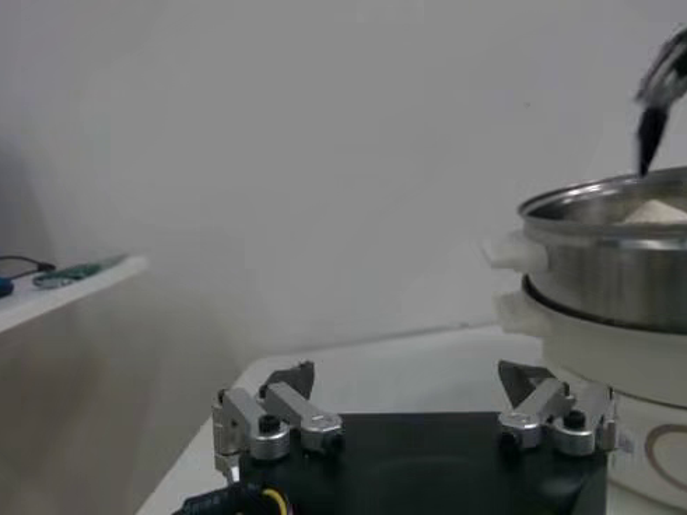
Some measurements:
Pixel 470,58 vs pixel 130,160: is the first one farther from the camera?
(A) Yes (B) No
(B)

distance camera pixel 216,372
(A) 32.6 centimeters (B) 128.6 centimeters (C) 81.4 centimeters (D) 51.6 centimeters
(C)

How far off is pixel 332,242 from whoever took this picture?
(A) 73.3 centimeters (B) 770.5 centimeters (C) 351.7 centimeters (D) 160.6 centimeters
(A)

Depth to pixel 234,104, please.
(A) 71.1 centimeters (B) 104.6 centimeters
(A)

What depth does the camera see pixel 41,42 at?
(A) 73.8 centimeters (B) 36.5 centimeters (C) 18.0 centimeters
(A)

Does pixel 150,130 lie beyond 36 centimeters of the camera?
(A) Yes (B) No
(A)

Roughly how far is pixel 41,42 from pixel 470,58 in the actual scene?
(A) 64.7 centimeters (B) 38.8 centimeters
(A)

